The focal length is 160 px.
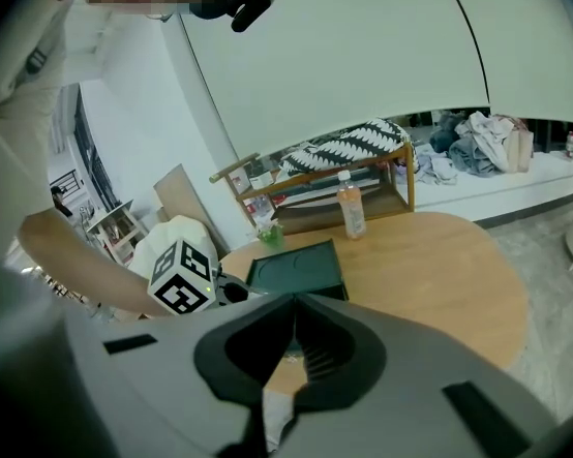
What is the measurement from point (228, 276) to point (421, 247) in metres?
0.482

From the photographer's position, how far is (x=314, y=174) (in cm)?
48.2

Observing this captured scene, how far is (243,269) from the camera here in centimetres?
59.6

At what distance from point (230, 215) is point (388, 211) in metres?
1.068

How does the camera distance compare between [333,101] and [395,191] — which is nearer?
[395,191]

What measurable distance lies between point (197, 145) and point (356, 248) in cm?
112.4

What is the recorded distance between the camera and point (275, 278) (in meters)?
0.394

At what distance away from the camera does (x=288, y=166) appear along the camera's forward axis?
21.06 inches

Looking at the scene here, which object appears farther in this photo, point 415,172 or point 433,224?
point 415,172

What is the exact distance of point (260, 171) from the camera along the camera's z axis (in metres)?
0.599

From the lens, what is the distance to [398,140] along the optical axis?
14.04 inches

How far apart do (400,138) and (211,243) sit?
1.349 m

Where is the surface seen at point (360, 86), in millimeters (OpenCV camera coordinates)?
(384, -760, 586)

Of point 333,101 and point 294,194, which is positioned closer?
point 333,101

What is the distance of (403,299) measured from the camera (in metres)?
0.270

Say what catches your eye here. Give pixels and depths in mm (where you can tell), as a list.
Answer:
- striped throw [347, 145]: 384 mm
- wooden rack [406, 178]

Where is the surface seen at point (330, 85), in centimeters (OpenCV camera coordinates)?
(22.9, -78.4, 63.4)

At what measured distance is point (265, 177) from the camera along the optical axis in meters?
0.604
